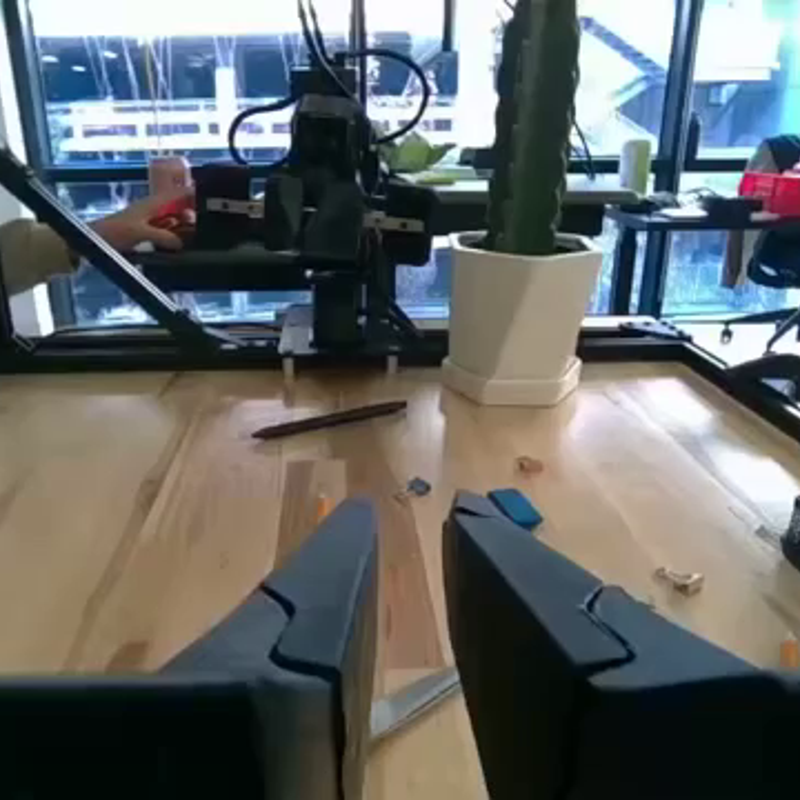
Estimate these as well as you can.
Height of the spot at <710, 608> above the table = 0.0cm
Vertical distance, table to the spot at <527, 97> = 25.9cm
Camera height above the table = 24.2cm
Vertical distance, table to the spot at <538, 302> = 9.7cm
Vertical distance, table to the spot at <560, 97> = 25.9cm
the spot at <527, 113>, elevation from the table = 24.6cm
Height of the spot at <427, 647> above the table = 0.0cm
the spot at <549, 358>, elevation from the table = 4.5cm
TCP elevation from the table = 18.5cm
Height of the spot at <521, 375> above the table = 3.0cm
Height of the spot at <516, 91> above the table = 26.4cm
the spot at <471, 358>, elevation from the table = 3.9cm
